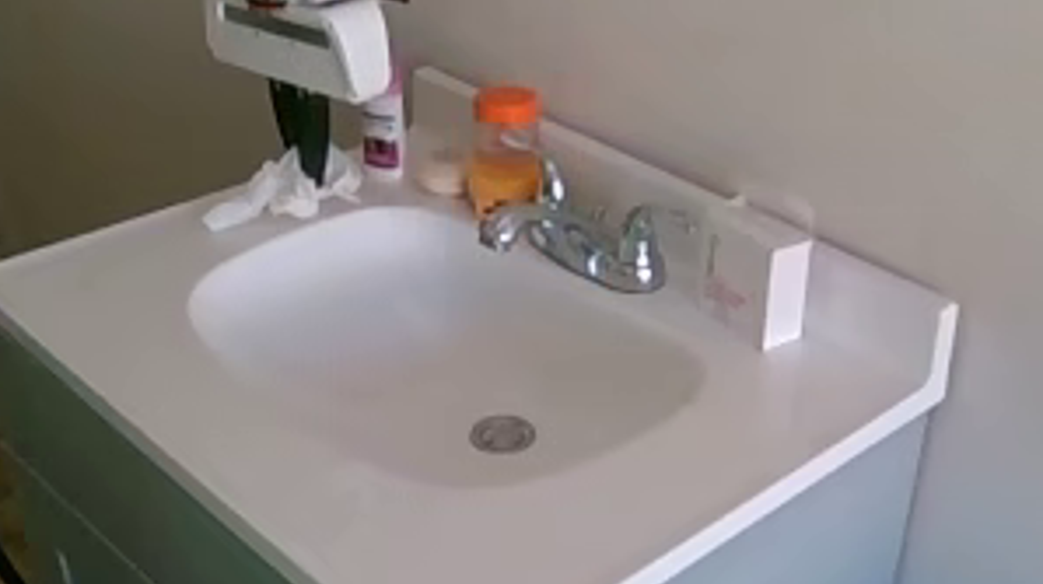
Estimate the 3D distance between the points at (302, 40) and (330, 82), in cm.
4.1
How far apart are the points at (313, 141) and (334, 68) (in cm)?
9.7
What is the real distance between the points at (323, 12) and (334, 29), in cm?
1.5
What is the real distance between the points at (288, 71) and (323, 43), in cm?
5.8
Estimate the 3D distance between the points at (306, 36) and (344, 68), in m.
0.054
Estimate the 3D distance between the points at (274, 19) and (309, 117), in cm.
8.1
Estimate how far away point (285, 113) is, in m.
1.149
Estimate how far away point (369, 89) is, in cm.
106.6
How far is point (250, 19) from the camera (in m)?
1.119
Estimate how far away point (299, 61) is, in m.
1.092
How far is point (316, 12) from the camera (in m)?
1.036
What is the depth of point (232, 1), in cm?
112.6
